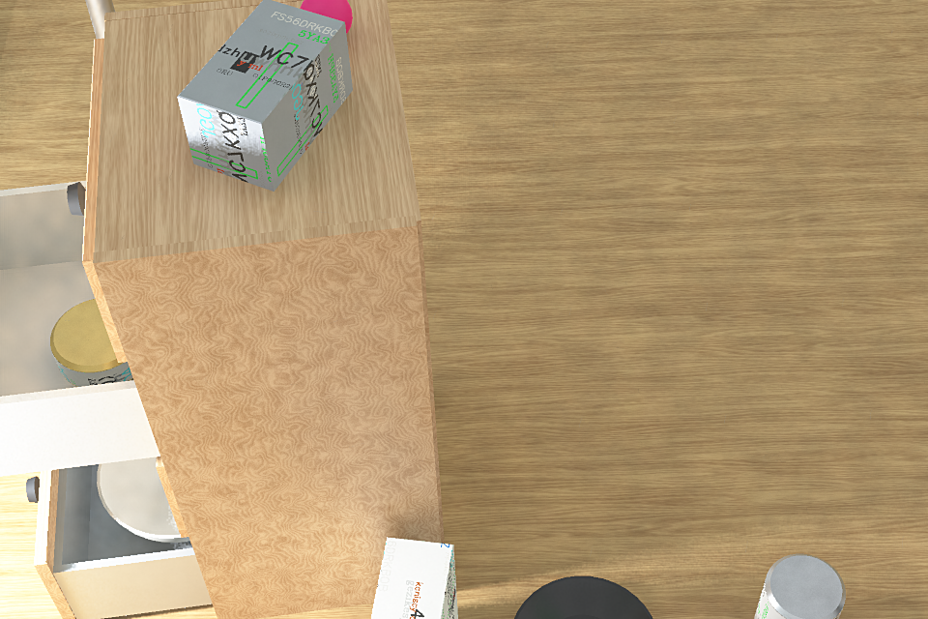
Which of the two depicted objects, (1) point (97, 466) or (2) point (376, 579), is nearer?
(2) point (376, 579)

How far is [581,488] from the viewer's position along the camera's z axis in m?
1.496

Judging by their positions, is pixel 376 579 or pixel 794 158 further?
pixel 794 158

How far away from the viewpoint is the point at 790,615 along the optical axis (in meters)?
1.277

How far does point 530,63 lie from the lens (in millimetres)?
1935

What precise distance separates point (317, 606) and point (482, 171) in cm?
64.5

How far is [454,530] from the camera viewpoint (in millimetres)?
1467

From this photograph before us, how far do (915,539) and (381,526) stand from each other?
566 millimetres

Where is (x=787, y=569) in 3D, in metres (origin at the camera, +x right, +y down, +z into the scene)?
(0.303, 0.243, 1.306)

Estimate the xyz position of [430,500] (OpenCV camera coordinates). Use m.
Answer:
(-0.031, 0.175, 1.280)

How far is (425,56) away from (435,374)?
555 mm

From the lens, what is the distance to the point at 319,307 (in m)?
1.049

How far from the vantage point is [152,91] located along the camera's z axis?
3.588 ft

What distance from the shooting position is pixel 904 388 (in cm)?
156.9

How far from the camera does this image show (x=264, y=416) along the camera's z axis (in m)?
1.146

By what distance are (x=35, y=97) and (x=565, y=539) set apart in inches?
38.93

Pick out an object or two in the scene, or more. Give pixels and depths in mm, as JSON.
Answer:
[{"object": "box", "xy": [267, 94], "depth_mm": 986}]

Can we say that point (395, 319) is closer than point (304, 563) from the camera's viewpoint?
Yes
